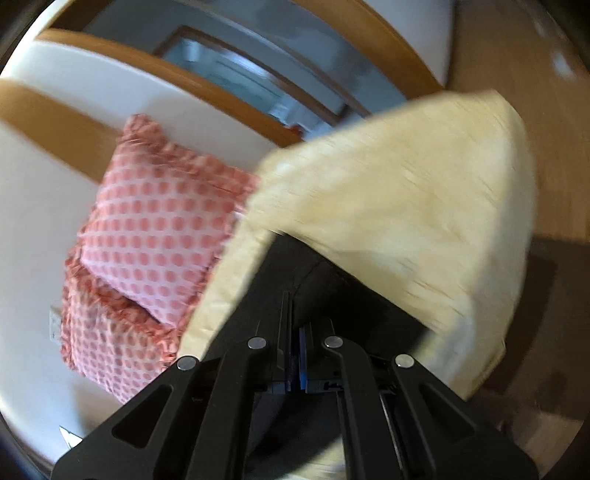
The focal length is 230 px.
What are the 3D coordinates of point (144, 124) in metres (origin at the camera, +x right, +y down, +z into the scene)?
(-0.408, -0.313, 0.455)

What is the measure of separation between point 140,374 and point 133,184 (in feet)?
1.75

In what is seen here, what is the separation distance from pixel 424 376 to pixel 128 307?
73.6cm

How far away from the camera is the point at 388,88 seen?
3.700ft

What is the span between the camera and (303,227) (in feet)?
0.69

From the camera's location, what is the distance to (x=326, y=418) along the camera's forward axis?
0.10 metres

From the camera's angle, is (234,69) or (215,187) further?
(234,69)

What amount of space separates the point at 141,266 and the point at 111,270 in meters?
0.10

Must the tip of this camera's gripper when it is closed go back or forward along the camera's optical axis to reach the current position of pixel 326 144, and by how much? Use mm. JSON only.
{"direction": "forward", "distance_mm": 126}

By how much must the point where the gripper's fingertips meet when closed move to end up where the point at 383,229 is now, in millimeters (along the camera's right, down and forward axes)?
(53, -43, 1)

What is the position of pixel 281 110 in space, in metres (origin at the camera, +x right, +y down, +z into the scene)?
(-0.211, -1.947, 3.026)

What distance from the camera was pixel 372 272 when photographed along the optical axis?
0.13 m

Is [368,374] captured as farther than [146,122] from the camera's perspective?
No

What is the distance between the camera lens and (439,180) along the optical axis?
0.357ft

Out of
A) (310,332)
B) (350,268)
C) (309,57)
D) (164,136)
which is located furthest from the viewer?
(309,57)

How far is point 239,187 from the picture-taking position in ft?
1.61

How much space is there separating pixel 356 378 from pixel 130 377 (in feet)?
2.50

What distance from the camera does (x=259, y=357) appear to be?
7.4 centimetres

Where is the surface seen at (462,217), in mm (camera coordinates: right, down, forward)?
(83, -11, 90)

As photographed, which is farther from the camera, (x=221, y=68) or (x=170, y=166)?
(x=221, y=68)

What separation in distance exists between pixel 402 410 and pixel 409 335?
1.81 inches

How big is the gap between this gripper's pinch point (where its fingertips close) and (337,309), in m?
0.02

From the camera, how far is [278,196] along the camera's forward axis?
311 millimetres

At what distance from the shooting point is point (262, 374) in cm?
6.9

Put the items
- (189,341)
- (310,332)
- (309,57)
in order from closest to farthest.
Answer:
1. (310,332)
2. (189,341)
3. (309,57)

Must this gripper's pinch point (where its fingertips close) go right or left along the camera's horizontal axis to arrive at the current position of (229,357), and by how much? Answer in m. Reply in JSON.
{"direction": "left", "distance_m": 0.024}
